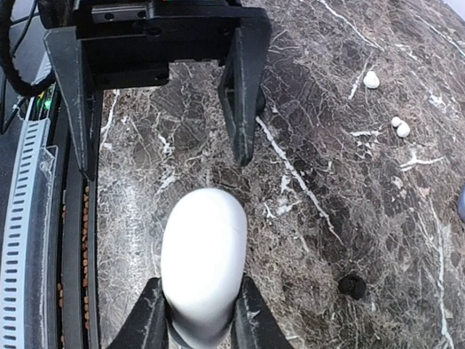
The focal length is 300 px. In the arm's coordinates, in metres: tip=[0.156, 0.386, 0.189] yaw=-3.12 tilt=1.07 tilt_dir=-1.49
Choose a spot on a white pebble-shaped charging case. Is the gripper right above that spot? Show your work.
White pebble-shaped charging case: pixel (202, 257)
Spot straight below the gripper: (199, 291)
Gap right in the picture ≈ 0.004 m
Gap up in the picture ≈ 0.007 m
Picture right, in the arm's axes = (cos(yaw), sin(yaw)) = (cos(-3.12), sin(-3.12)) = (-1.000, -0.022)
Picture up, in the arm's axes = (-sin(yaw), cos(yaw)) = (0.022, -1.000)
Move = gap right × picture right + gap up × picture up = 0.004 × (-1.000, -0.022) + 0.007 × (0.022, -1.000) = (-0.004, -0.007) m
New position = tip + move = (0.156, 0.386) + (-0.004, -0.007) = (0.152, 0.379) m
Length of the move = √((-0.004)² + (-0.007)²) = 0.008 m
Lined up (within 0.02 m)? 0.008 < 0.02, so yes
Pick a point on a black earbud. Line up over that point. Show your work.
Black earbud: pixel (353, 285)
Spot straight below the gripper: (199, 291)
Gap right in the picture ≈ 0.123 m
Gap up in the picture ≈ 0.011 m
Picture right, in the arm's axes = (cos(yaw), sin(yaw)) = (cos(-3.12), sin(-3.12)) = (-1.000, -0.022)
Picture up, in the arm's axes = (-sin(yaw), cos(yaw)) = (0.022, -1.000)
Move = gap right × picture right + gap up × picture up = 0.123 × (-1.000, -0.022) + 0.011 × (0.022, -1.000) = (-0.123, -0.014) m
New position = tip + move = (0.156, 0.386) + (-0.123, -0.014) = (0.033, 0.372) m
Length of the move = √((-0.123)² + (-0.014)²) = 0.124 m
Lined up already (within 0.02 m)? 0.124 ≥ 0.02, so no
